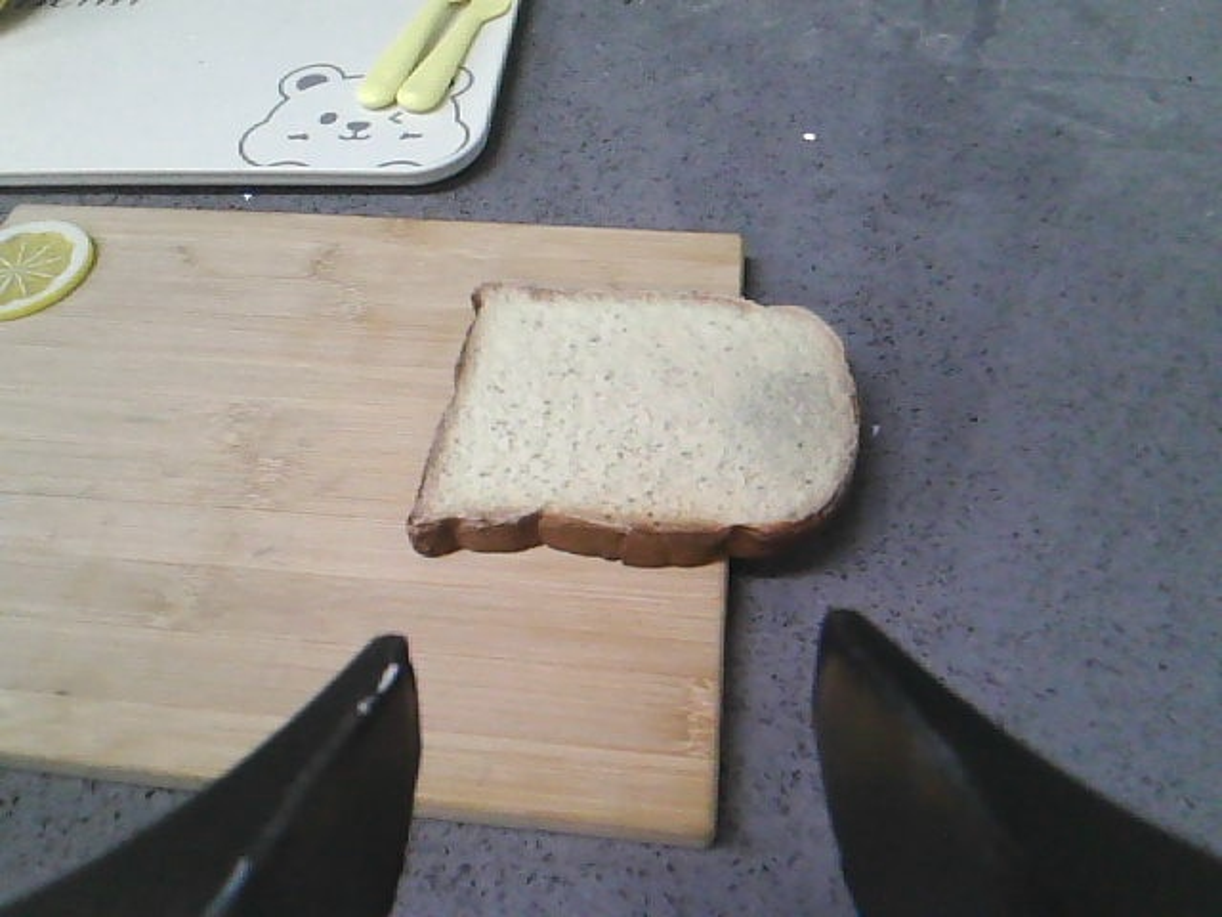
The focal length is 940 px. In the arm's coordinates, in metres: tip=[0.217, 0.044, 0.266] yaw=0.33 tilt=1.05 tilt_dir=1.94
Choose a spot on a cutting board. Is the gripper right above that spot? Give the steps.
Cutting board: at (289, 497)
Where the gripper would land: below the image
Gap right in the image ≈ -0.123 m
Gap up in the image ≈ 0.139 m
Image right, in the arm's axes = (cos(yaw), sin(yaw)) = (cos(0.33), sin(0.33)) = (0.946, 0.324)
Image up, in the arm's axes = (-sin(yaw), cos(yaw)) = (-0.324, 0.946)
Move = gap right · image right + gap up · image up = -0.123 · (0.946, 0.324) + 0.139 · (-0.324, 0.946) = (-0.161, 0.092) m
Goal = tip + move = (0.217, 0.044) + (-0.161, 0.092) = (0.056, 0.136) m
Distance to move = √((-0.161)² + 0.092²) = 0.185 m
Lined up (within 0.02 m)? 0.185 ≥ 0.02, so no
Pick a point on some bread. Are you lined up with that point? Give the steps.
Bread: at (640, 426)
Where the gripper would land: below the image
Gap right in the image ≈ -0.001 m
Gap up in the image ≈ 0.151 m
Image right, in the arm's axes = (cos(yaw), sin(yaw)) = (cos(0.33), sin(0.33)) = (0.946, 0.324)
Image up, in the arm's axes = (-sin(yaw), cos(yaw)) = (-0.324, 0.946)
Move = gap right · image right + gap up · image up = -0.001 · (0.946, 0.324) + 0.151 · (-0.324, 0.946) = (-0.050, 0.143) m
Goal = tip + move = (0.217, 0.044) + (-0.050, 0.143) = (0.167, 0.187) m
Distance to move = √((-0.050)² + 0.143²) = 0.151 m
Lined up (within 0.02 m)? 0.151 ≥ 0.02, so no
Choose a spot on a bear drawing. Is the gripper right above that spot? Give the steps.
Bear drawing: at (354, 115)
Where the gripper would land: below the image
Gap right in the image ≈ -0.142 m
Gap up in the image ≈ 0.385 m
Image right, in the arm's axes = (cos(yaw), sin(yaw)) = (cos(0.33), sin(0.33)) = (0.946, 0.324)
Image up, in the arm's axes = (-sin(yaw), cos(yaw)) = (-0.324, 0.946)
Move = gap right · image right + gap up · image up = -0.142 · (0.946, 0.324) + 0.385 · (-0.324, 0.946) = (-0.259, 0.318) m
Goal = tip + move = (0.217, 0.044) + (-0.259, 0.318) = (-0.042, 0.362) m
Distance to move = √((-0.259)² + 0.318²) = 0.410 m
Lined up (within 0.02 m)? 0.410 ≥ 0.02, so no
